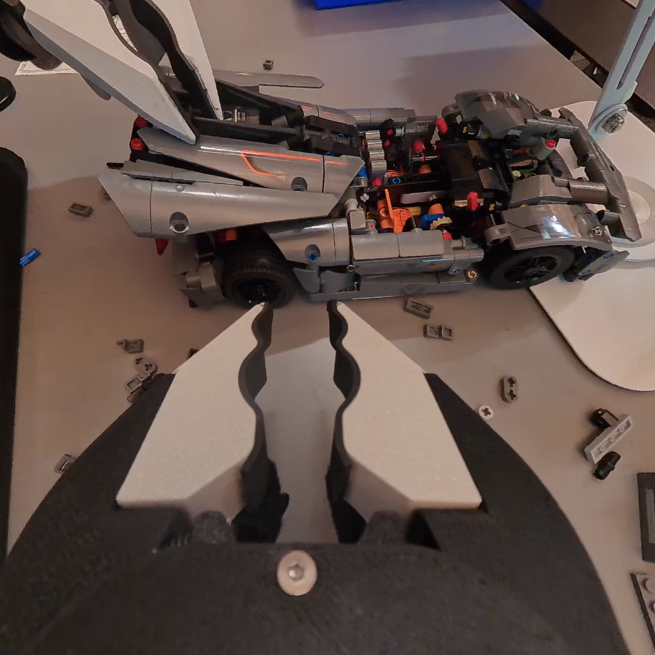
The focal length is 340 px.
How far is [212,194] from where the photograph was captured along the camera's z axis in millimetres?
152

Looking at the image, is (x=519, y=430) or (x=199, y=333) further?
(x=199, y=333)

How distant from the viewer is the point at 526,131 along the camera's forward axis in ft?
0.71

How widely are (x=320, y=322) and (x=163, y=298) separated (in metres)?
0.11

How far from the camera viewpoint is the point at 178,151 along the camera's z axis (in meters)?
0.15

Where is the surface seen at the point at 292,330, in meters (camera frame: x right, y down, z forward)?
(-0.024, 0.002, 0.215)

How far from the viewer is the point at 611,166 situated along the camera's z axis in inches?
8.54

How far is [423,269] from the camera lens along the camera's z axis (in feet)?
0.65

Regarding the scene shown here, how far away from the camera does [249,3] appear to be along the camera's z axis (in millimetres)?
398

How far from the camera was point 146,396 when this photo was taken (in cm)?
8.1

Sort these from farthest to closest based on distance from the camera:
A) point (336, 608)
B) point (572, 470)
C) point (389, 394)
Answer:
point (572, 470), point (389, 394), point (336, 608)

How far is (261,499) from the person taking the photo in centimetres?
16.9

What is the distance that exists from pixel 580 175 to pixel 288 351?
252mm

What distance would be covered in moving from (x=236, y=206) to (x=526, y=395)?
186 mm

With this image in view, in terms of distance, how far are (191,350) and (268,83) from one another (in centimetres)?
16.8

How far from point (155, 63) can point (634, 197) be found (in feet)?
1.02

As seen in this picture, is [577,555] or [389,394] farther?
[389,394]

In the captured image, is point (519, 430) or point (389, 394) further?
point (519, 430)

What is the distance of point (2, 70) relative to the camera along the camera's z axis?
0.34m

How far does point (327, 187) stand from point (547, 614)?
16.7 centimetres

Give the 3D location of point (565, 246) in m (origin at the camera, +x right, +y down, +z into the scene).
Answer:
(0.125, -0.042, 0.193)

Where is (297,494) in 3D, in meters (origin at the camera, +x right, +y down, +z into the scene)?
(-0.016, 0.087, 0.172)

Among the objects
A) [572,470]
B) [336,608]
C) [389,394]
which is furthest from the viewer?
[572,470]
